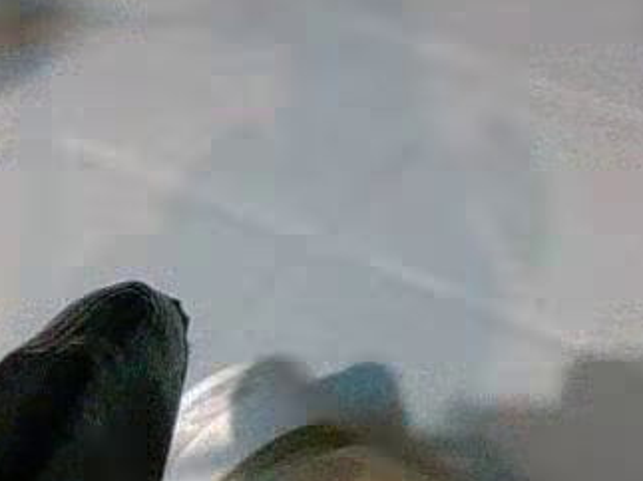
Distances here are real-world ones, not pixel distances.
As the crow flies, the spot at column 405, row 82 to the spot at column 202, row 267 is 4 inches.
The range from the camera to the spot at column 231, row 330 is 8 inches.
From the camera's viewpoint, the farther of the spot at column 202, row 267 and the spot at column 295, row 18 is the spot at column 295, row 18.
From the viewpoint of this photo, the spot at column 4, row 132 is 10 inches away.
From the lens, the spot at column 202, row 161 is about 10 inches away.
